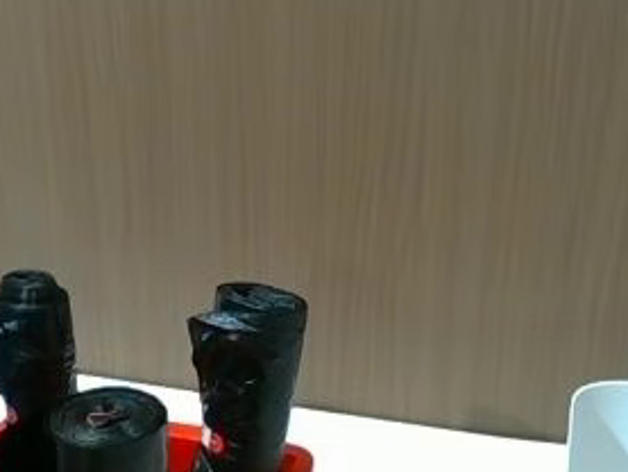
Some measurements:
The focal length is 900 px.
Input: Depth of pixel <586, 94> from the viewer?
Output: Approximately 545 mm.
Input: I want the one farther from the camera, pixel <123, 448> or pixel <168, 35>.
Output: Pixel <168, 35> is further away.
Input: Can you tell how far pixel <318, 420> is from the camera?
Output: Somewhere near 645 mm.
